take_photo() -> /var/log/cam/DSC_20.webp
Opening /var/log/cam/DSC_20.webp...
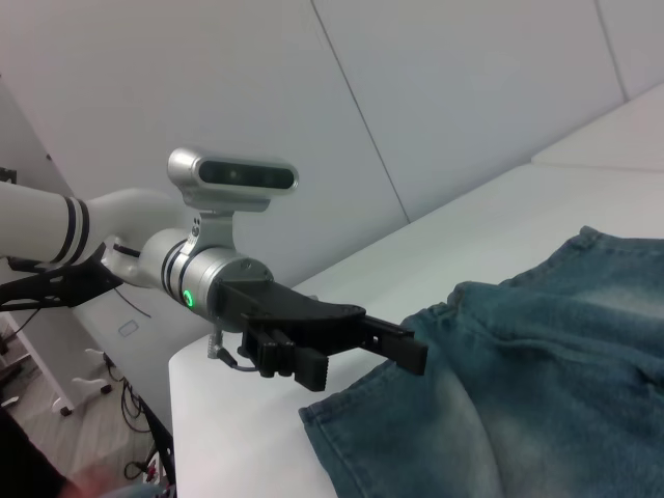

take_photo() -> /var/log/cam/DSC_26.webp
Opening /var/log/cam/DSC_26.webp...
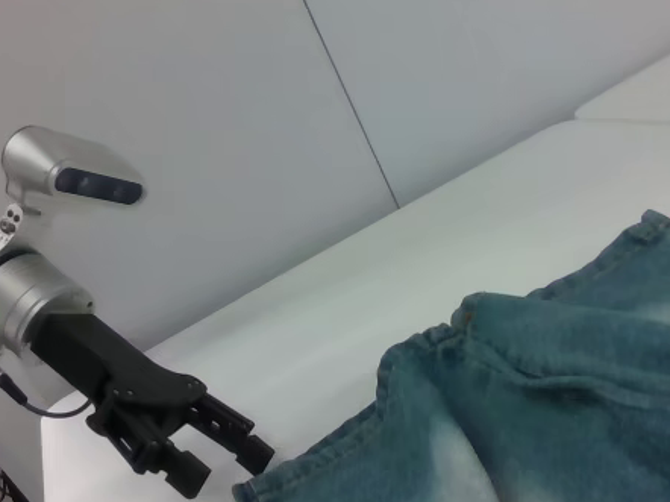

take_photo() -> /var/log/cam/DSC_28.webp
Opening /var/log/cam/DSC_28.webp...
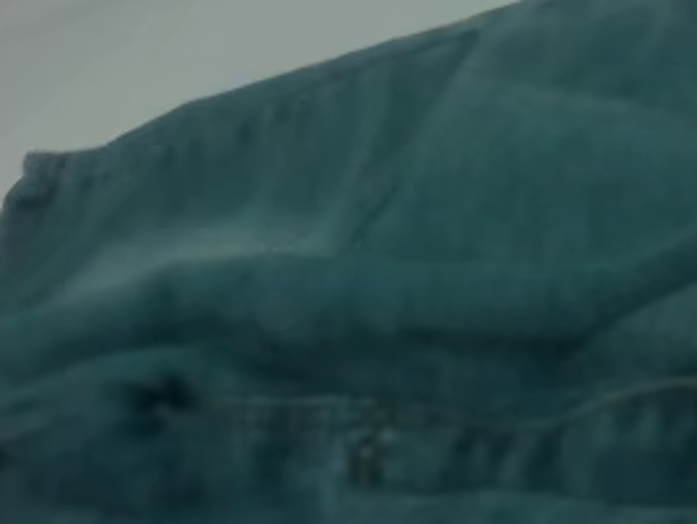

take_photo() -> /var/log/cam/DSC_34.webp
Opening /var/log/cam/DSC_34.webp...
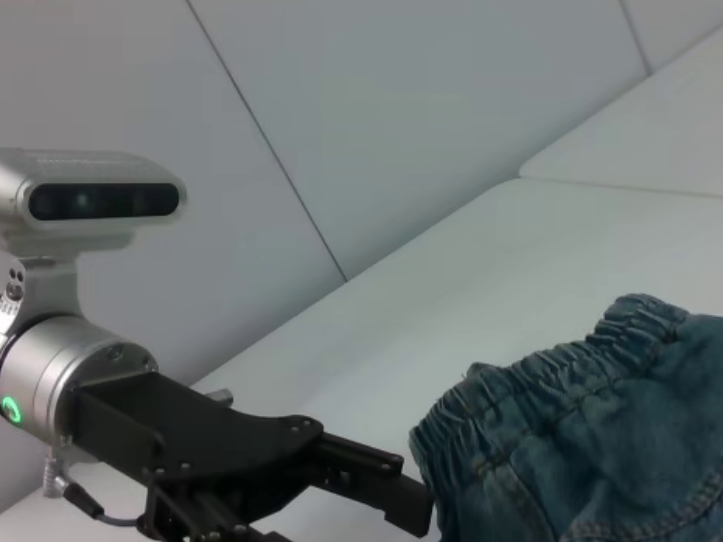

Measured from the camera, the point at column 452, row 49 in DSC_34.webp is 89.9 cm away.
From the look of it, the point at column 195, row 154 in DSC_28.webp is 59.3 cm from the camera.
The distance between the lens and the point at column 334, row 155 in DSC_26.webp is 91.5 cm.
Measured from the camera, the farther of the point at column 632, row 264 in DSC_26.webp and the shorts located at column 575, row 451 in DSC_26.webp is the point at column 632, row 264 in DSC_26.webp.
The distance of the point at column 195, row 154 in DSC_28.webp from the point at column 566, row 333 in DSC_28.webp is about 27.8 cm.
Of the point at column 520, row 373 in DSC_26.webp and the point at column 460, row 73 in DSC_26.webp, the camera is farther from the point at column 460, row 73 in DSC_26.webp.
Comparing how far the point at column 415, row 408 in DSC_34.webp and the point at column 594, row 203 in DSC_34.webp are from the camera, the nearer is the point at column 415, row 408 in DSC_34.webp.
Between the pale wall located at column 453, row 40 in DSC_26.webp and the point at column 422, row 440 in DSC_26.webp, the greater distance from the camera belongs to the pale wall located at column 453, row 40 in DSC_26.webp.
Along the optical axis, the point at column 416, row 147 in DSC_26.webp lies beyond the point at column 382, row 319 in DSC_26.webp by 23.9 cm.
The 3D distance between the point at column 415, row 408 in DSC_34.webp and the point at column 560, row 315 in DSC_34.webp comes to 11.7 cm.
